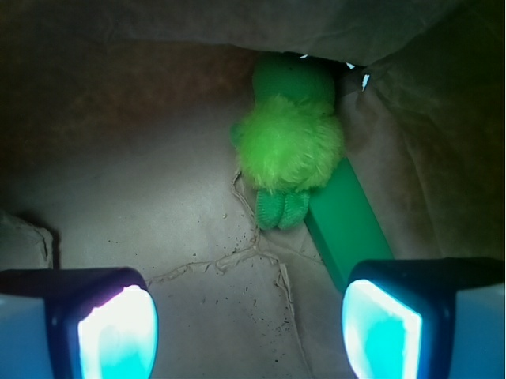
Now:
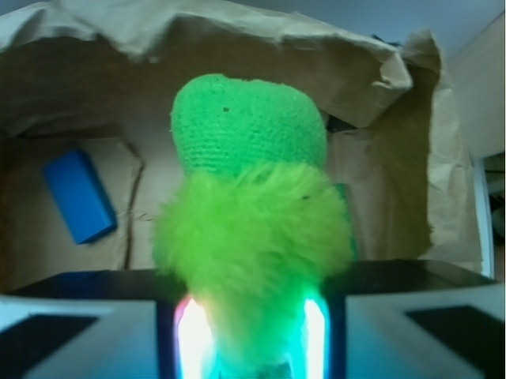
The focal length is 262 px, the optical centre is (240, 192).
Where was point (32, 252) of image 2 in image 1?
out of view
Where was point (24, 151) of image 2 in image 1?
out of view
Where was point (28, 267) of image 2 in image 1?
out of view
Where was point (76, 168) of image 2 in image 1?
out of view
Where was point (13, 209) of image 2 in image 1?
out of view
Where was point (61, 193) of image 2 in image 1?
out of view
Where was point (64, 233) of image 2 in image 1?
out of view
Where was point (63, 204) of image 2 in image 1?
out of view
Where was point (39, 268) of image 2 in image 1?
out of view
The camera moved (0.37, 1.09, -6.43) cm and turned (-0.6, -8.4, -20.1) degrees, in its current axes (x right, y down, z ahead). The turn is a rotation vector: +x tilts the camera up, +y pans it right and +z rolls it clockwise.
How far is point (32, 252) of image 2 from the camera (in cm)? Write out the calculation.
Match in image 1: out of view, so can't triangulate
Depth ≈ 18.8 cm
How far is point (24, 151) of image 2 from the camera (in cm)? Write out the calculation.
Match in image 1: out of view, so can't triangulate
Depth ≈ 20.0 cm
